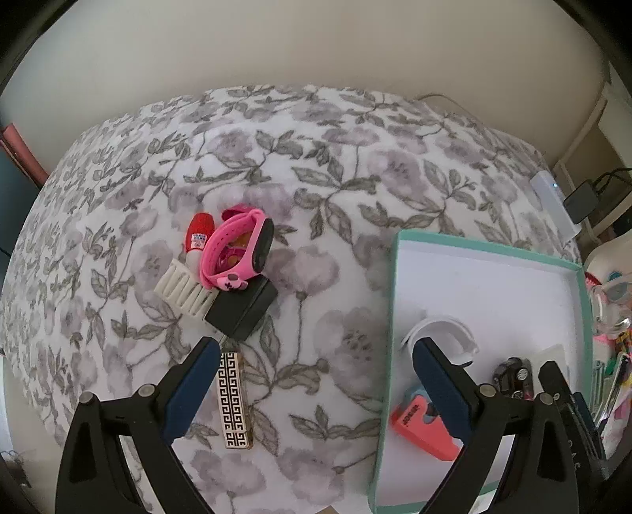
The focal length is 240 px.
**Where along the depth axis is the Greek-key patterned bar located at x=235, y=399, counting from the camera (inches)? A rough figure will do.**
approx. 6 in

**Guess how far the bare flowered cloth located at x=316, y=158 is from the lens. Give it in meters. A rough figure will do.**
approx. 0.25 m

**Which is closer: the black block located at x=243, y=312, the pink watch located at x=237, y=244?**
the black block

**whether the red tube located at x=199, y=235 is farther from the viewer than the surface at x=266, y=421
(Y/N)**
Y

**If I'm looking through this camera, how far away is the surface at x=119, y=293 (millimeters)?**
approx. 202 mm

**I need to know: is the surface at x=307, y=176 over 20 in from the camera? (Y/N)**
N

